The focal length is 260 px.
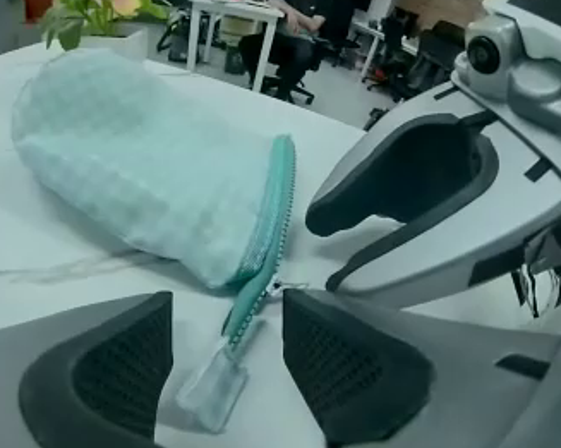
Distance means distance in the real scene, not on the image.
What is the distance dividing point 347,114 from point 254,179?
2483 millimetres

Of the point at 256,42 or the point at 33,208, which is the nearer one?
the point at 33,208

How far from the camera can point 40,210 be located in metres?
0.114

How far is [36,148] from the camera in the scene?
0.307 ft

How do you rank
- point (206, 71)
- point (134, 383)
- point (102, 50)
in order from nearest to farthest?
point (134, 383), point (102, 50), point (206, 71)

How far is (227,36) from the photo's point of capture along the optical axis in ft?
8.313

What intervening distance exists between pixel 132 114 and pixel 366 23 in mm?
4778

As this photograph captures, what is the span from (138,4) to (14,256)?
215 millimetres

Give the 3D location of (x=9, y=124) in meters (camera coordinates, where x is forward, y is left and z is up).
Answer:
(0.138, 0.234, 0.075)

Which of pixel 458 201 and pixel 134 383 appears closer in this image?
pixel 134 383

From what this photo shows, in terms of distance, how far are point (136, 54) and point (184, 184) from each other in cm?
16.9

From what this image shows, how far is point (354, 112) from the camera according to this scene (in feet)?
7.892

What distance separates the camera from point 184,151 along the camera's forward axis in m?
0.153

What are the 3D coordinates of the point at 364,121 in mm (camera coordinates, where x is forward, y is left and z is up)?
(2333, -828, 942)

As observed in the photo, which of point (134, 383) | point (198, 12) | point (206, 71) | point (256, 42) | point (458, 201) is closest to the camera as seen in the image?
point (134, 383)

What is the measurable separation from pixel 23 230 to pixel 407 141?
0.219m

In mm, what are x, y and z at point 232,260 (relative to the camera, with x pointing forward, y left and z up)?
(122, 22, -17)

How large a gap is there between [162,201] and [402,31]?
11.857 feet

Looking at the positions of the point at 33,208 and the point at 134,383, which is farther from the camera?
the point at 33,208

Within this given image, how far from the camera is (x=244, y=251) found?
0.125m

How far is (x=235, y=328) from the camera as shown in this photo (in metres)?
0.108

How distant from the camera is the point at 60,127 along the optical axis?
0.104 meters

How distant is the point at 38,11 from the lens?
130.3cm
